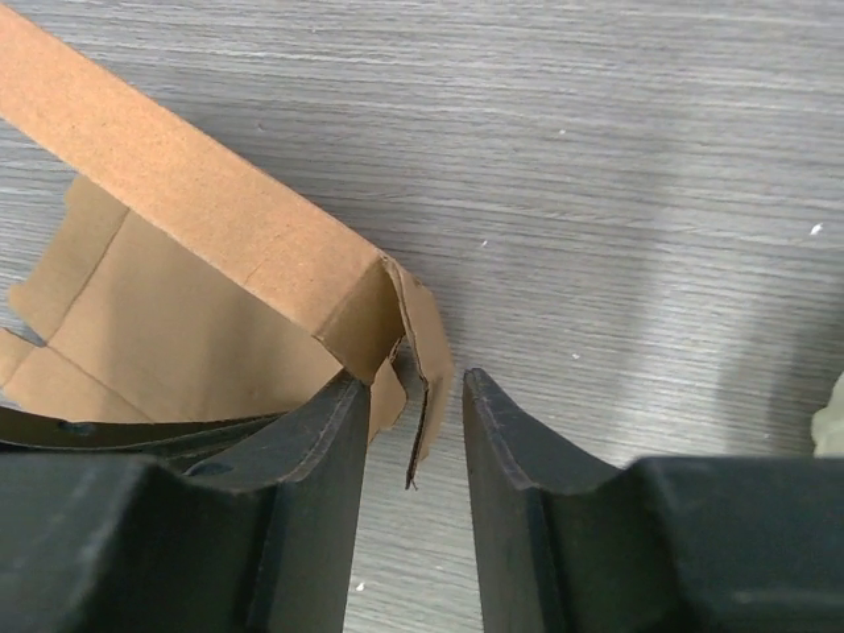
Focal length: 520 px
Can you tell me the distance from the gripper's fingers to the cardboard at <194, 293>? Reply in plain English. I'd put it at 11.3 cm.
